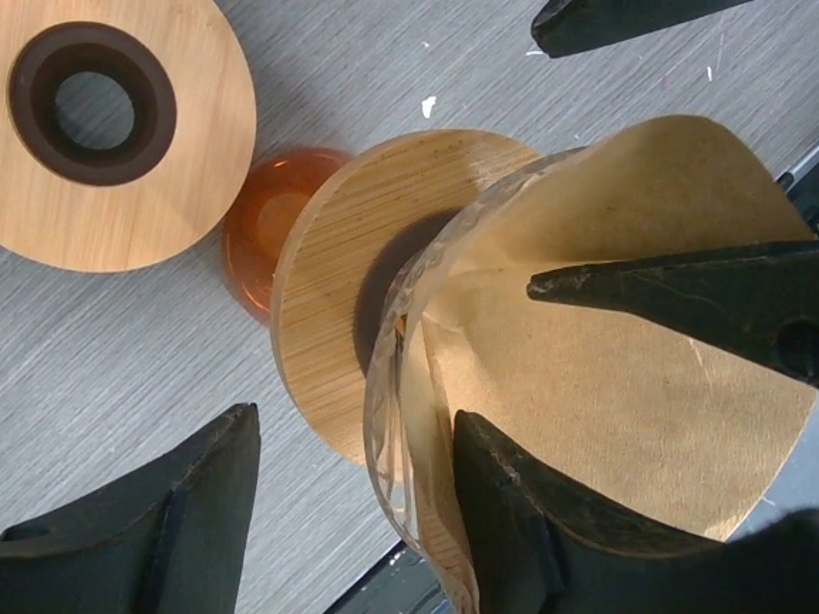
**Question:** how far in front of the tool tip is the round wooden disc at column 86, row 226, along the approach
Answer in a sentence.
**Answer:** Looking down the gripper's axis, the fingertips are behind the round wooden disc at column 86, row 226 by 98 mm.

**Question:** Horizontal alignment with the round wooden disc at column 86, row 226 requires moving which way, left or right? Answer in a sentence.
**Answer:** Horizontally, the round wooden disc at column 86, row 226 is offset from the gripper to the left.

